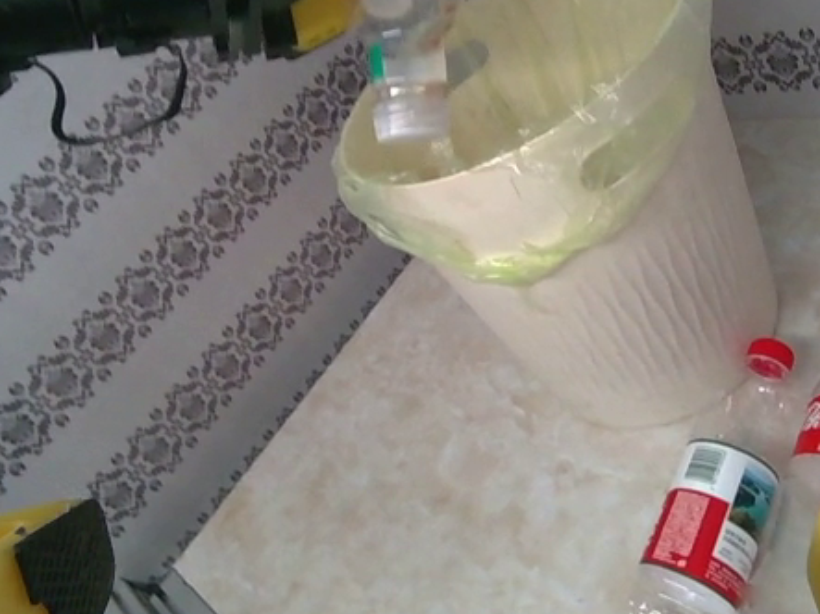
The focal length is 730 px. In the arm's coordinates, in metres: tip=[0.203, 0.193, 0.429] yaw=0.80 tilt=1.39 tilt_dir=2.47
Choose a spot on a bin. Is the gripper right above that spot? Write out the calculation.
Bin: pixel (641, 291)
Going straight down, the gripper lands: below the picture
Gap right in the picture ≈ -0.004 m
Gap up in the picture ≈ 0.311 m
Picture right, in the arm's axes = (cos(yaw), sin(yaw)) = (cos(0.80), sin(0.80)) = (0.697, 0.717)
Picture up, in the arm's axes = (-sin(yaw), cos(yaw)) = (-0.717, 0.697)
Move = gap right × picture right + gap up × picture up = -0.004 × (0.697, 0.717) + 0.311 × (-0.717, 0.697) = (-0.226, 0.214) m
New position = tip + move = (0.203, 0.193) + (-0.226, 0.214) = (-0.023, 0.407) m
Length of the move = √((-0.226)² + 0.214²) = 0.311 m
Lined up (within 0.02 m)? 0.311 ≥ 0.02, so no
